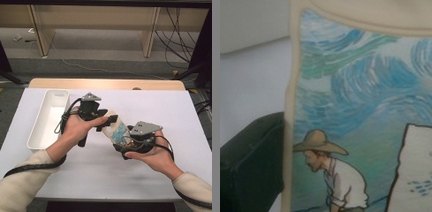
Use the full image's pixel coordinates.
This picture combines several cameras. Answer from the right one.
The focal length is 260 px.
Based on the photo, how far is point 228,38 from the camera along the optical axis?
280 millimetres

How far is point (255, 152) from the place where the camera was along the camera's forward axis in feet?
0.226

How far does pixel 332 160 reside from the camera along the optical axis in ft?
0.250

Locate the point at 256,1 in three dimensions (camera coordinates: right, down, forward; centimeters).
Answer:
(-6.4, -9.9, 26.5)

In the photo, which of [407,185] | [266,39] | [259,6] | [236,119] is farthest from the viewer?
[266,39]

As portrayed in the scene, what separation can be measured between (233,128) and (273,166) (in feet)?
0.536

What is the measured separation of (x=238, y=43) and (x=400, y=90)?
248 millimetres

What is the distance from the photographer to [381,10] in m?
0.079

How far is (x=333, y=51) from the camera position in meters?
0.079

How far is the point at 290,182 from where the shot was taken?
0.082 meters

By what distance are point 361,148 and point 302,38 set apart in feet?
0.124

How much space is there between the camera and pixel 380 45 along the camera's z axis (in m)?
0.077

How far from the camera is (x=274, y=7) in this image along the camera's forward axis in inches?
10.84

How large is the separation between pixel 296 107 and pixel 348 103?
0.016m

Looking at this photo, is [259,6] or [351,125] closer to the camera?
[351,125]

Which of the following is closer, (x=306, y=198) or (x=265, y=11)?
(x=306, y=198)

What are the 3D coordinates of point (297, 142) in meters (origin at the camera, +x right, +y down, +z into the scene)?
(-0.008, 0.011, 0.080)

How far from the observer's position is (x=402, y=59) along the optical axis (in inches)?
2.98

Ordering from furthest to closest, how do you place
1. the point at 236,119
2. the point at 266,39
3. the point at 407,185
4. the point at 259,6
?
the point at 266,39
the point at 259,6
the point at 236,119
the point at 407,185

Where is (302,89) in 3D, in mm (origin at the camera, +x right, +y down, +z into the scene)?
(-7, -5, 81)

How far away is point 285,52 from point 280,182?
227 millimetres

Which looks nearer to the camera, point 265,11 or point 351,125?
point 351,125
